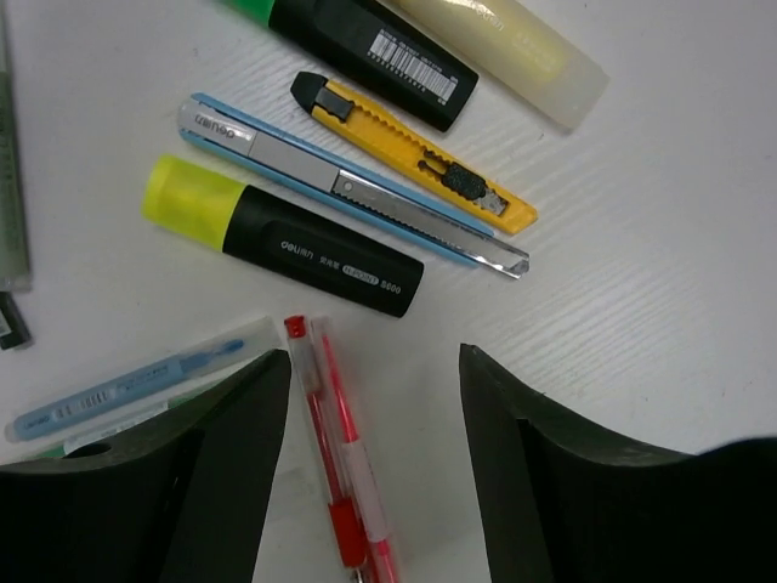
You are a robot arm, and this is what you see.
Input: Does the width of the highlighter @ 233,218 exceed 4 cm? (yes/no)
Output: No
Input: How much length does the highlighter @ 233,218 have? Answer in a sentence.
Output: The longest measurement of the highlighter @ 233,218 is around 10.6 cm.
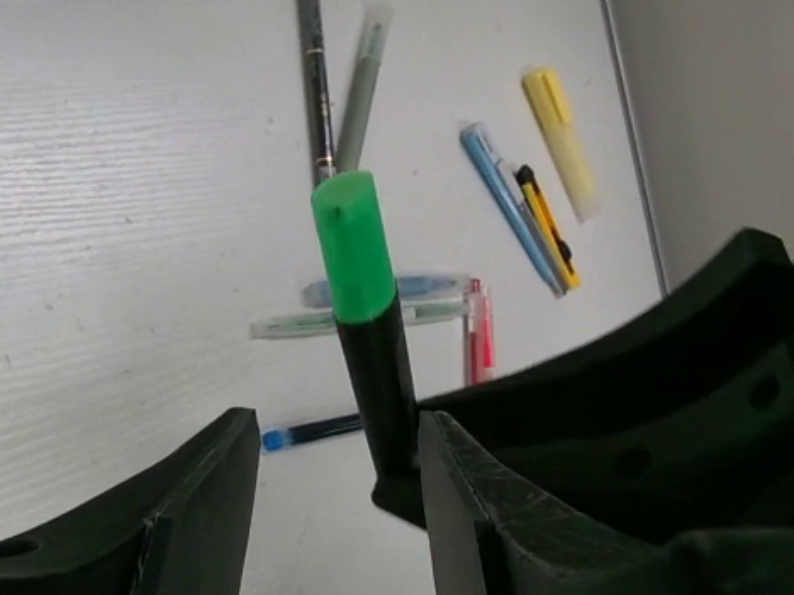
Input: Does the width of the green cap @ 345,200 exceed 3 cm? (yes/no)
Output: No
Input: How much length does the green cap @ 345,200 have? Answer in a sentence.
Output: The longest measurement of the green cap @ 345,200 is around 3.7 cm.
